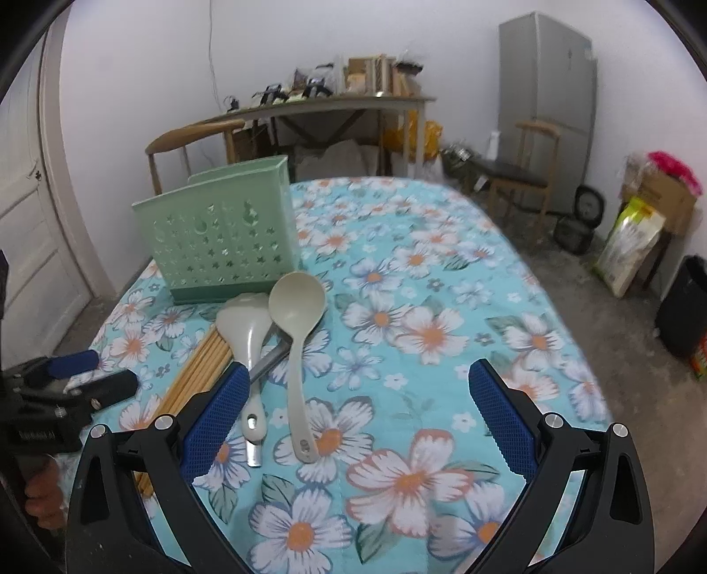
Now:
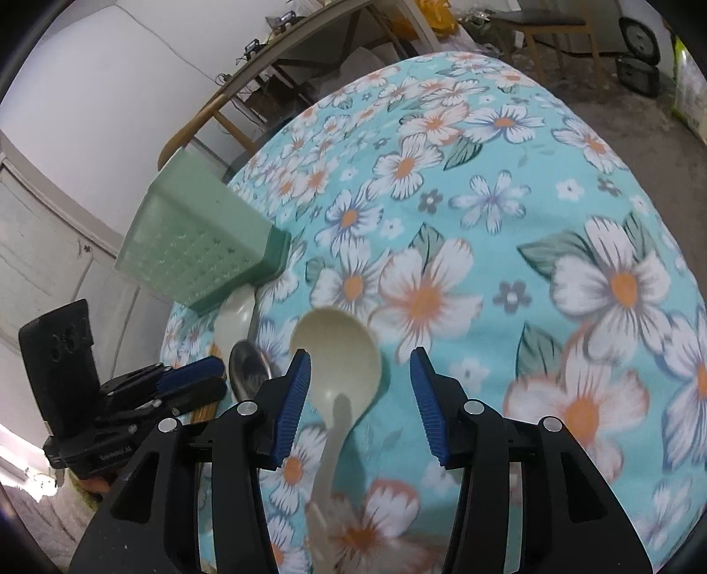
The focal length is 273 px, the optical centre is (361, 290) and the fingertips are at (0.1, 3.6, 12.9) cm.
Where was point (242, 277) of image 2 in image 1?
[263, 285]
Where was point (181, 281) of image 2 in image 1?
[197, 262]
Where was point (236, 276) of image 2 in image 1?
[258, 282]
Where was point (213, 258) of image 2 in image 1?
[253, 257]
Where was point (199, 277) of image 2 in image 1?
[221, 266]
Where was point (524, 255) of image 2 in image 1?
[489, 322]
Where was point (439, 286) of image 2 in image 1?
[442, 329]
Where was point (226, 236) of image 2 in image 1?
[285, 245]
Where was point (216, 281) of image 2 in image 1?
[234, 277]
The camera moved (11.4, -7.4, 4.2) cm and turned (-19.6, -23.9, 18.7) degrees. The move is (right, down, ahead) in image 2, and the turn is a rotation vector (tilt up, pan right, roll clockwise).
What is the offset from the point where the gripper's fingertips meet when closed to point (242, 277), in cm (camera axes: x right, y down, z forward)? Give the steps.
In image 1: (263, 285)
Lens distortion: small
Without the rotation = (263, 285) rotated by (19.6, 23.9, -18.7) degrees = (366, 205)
Disparity in x = 366 - 242 = 124 px
Pixels from centre = 366 - 361 = 5 px
Depth = (focal length * move right - pixels from centre * move ahead) / disparity = (273 * 11.4 - 5 * 4.2) / 124 = (3112.2 - 21) / 124 = 3091.2 / 124 = 24.9 cm
Right of the camera ~ -11.6 cm
Down from the camera ~ -1.3 cm
From the fingertips = (right, down, depth) - fingertips = (-11.6, -1.3, 24.9) - (0.1, 3.6, 12.9) = (-11.7, -4.9, 12.0) cm
Between the fingers? no
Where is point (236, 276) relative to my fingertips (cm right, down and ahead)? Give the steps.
In image 1: (258, 282)
Lens distortion: small
Without the rotation = (258, 282) rotated by (19.6, 23.9, -18.7) degrees = (361, 204)
Disparity in x = 361 - 236 = 125 px
Pixels from centre = 361 - 361 = 0 px
Depth = (focal length * move right - pixels from centre * move ahead) / disparity = (273 * 11.4 - 0 * 4.2) / 125 = (3112.2 - 0) / 125 = 3112.2 / 125 = 24.9 cm
Right of the camera ~ -12.3 cm
Down from the camera ~ -1.4 cm
From the fingertips = (right, down, depth) - fingertips = (-12.3, -1.4, 24.9) - (0.1, 3.6, 12.9) = (-12.4, -5.0, 12.0) cm
Between the fingers? no
